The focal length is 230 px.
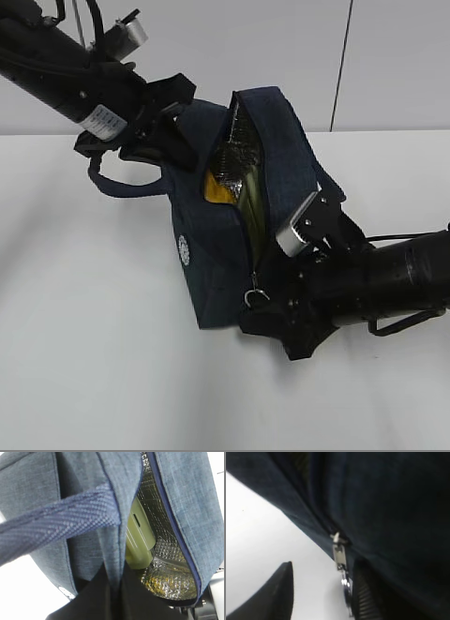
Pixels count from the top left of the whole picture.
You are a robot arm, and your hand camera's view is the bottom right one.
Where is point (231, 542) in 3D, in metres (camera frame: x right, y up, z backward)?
(-0.105, -0.006, -0.222)

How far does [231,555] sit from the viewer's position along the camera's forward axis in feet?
0.70

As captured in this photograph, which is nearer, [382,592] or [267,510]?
[382,592]

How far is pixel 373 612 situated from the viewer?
0.08 meters

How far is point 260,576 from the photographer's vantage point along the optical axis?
0.647 feet

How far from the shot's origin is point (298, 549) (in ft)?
0.67

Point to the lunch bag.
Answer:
[398,486]

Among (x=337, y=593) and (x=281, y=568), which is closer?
(x=281, y=568)

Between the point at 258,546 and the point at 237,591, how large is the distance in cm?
4.3

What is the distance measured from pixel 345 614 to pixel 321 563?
0.148 feet

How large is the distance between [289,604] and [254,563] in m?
0.11

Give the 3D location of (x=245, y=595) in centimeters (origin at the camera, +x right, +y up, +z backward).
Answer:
(-7.8, -5.0, -19.1)

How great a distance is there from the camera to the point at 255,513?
234 mm

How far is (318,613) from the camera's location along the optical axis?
17.4 centimetres

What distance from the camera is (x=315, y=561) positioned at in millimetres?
195

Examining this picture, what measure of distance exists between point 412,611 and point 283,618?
5.1cm

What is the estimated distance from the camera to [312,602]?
17.9cm
